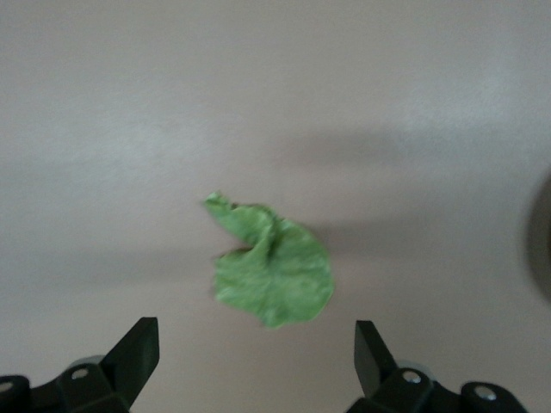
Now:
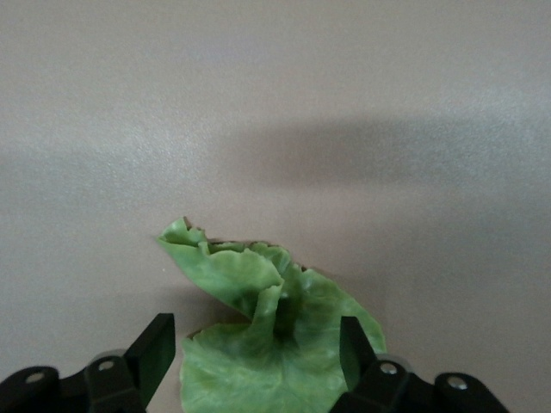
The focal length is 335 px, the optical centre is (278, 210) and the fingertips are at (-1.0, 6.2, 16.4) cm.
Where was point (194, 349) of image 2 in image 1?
[221, 266]
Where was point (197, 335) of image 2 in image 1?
[223, 257]
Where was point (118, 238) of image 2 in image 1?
[179, 202]
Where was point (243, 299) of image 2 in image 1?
[249, 235]
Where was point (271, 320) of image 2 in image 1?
[265, 247]
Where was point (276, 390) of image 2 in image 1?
[268, 286]
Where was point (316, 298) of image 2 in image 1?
[289, 234]
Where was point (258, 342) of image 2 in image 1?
[258, 260]
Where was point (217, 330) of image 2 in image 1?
[234, 253]
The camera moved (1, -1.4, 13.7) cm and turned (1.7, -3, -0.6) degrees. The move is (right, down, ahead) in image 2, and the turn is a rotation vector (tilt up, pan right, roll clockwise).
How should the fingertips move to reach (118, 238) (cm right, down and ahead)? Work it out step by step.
Match in image 1: (179, 202)
Lens distortion: small
Corrected for the turn = (179, 202) rotated by (-1.7, 3, 0.6) degrees = (198, 211)
Shift in x = 198 - 118 = 80 px
Pixels from centre = 198 - 278 = -80 px
Depth = (focal length * move right - pixels from centre * move ahead) / shift = (335 * 1 - (-80) * 13.7) / 80 = (335 - (-1096)) / 80 = 1431 / 80 = 17.9 cm
Right of the camera = (x - centre x) * depth / focal length = (118 - 278) * 17.9 / 335 = -8.5 cm
Down from the camera = (y - centre y) * depth / focal length = (238 - 210) * 17.9 / 335 = 1.5 cm
Offset = (right, down, depth) - fingertips = (-8.5, 1.5, 17.9) - (-1.0, 6.2, 16.4) = (-7.5, -4.7, 1.5) cm
Would closing now pinch that exact spot? no
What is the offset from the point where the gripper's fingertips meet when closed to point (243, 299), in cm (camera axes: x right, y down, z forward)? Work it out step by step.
Match in image 1: (249, 235)
Lens distortion: small
Corrected for the turn = (249, 235) rotated by (-1.7, 3, 0.6) degrees = (266, 245)
Shift in y = 245 - 299 = -54 px
Pixels from centre = 245 - 210 = 35 px
Depth = (focal length * move down - pixels from centre * move ahead) / shift = (335 * (-1.4) - 35 * 13.7) / (-54) = (-469 - 479.5) / (-54) = -948.5 / (-54) = 17.6 cm
Right of the camera = (x - centre x) * depth / focal length = (243 - 278) * 17.6 / 335 = -1.8 cm
Down from the camera = (y - centre y) * depth / focal length = (299 - 210) * 17.6 / 335 = 4.7 cm
Offset = (right, down, depth) - fingertips = (-1.8, 4.7, 17.6) - (-1.0, 6.2, 16.4) = (-0.8, -1.5, 1.2) cm
Would closing now pinch that exact spot? maybe
